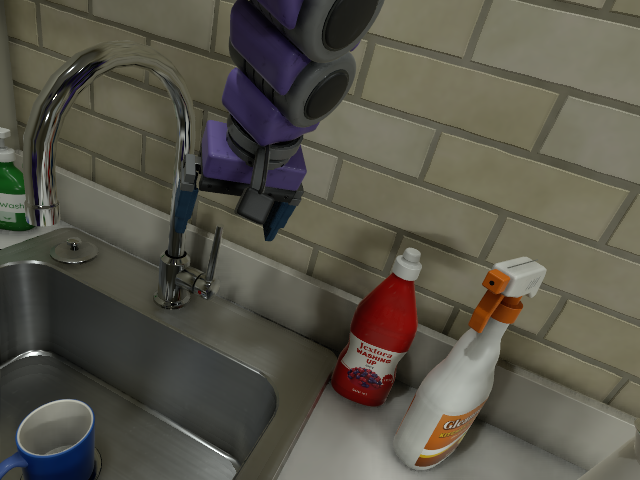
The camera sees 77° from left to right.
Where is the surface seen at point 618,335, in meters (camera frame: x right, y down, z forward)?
(0.347, 0.111, 0.466)

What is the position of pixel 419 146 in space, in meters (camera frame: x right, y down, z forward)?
(0.117, -0.110, 0.473)

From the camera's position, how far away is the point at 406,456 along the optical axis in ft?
1.502

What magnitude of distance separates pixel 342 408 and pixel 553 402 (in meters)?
0.266

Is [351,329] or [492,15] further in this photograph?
[351,329]

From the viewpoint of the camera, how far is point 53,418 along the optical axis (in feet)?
1.705

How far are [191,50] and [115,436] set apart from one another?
558 millimetres

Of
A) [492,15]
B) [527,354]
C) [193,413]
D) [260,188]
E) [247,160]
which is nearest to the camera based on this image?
[260,188]

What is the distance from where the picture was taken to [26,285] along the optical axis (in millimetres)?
626

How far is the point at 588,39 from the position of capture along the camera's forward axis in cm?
38.1

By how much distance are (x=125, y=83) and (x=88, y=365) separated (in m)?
0.453

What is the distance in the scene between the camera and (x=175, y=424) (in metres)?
0.623

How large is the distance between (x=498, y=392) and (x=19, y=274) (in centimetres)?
71.7

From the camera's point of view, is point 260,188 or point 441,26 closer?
point 260,188

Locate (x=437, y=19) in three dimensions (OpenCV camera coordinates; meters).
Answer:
(0.123, -0.231, 0.420)

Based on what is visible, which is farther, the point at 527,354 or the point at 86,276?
the point at 86,276

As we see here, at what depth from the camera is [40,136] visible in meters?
0.321

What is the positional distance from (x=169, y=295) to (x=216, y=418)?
19.3cm

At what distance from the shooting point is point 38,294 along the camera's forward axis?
63.8 centimetres

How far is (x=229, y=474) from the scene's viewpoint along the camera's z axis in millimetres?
578

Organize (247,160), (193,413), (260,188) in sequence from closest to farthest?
(260,188)
(247,160)
(193,413)

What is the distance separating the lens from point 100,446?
56.9 centimetres

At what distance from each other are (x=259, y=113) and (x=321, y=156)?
0.700 feet
